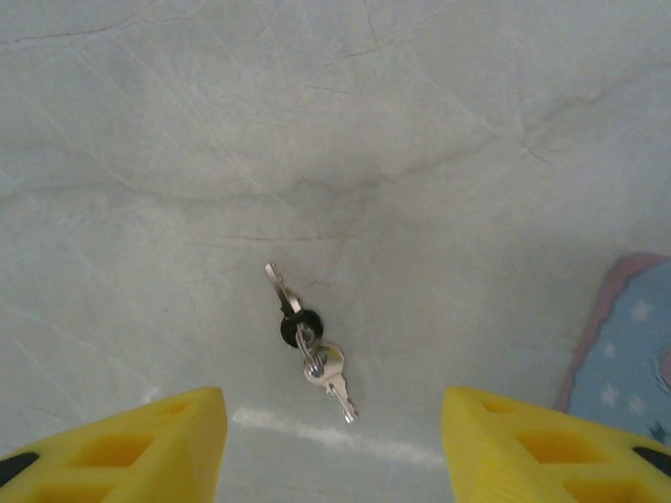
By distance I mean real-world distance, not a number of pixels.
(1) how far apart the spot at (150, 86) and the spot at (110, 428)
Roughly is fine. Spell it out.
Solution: four inches
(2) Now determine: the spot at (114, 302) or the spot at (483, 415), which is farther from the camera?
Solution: the spot at (114, 302)
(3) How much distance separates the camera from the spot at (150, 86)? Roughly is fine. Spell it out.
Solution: five inches
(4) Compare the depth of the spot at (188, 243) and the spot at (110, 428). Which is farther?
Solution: the spot at (188, 243)
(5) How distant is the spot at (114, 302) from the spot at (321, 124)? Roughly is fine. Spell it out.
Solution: three inches
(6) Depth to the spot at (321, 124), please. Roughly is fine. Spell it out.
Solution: five inches
